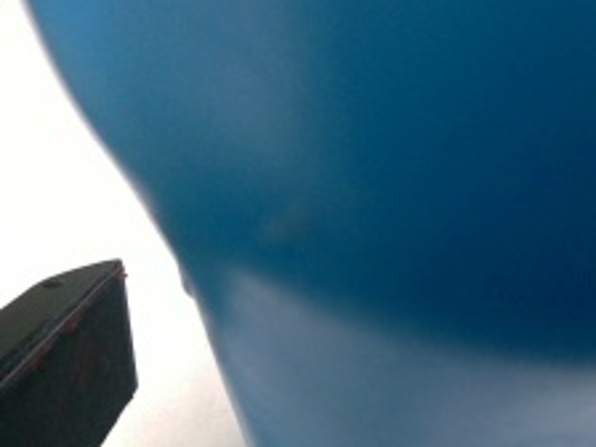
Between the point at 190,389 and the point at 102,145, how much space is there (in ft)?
0.429

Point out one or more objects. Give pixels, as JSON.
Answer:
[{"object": "bottle", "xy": [480, 195]}]

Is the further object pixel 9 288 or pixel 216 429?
pixel 9 288

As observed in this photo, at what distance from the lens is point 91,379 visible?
0.276 feet

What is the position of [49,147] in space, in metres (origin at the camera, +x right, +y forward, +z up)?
(-0.112, 0.275, 0.034)

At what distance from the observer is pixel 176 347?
0.643ft

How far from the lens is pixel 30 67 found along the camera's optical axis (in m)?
0.323

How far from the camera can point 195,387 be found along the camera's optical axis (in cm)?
18.5

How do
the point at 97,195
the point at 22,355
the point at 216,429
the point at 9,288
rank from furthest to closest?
the point at 97,195, the point at 9,288, the point at 216,429, the point at 22,355

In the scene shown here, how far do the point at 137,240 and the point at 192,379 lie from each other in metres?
0.067

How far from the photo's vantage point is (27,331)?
7.5 centimetres

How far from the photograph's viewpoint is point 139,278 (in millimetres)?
218

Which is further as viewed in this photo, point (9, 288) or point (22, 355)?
point (9, 288)

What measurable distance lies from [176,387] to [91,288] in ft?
0.358

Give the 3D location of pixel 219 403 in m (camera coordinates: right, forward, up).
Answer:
(-0.024, 0.181, -0.056)

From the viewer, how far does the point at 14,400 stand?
0.067 metres

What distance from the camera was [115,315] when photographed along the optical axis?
3.56 inches

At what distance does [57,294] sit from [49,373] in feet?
0.046
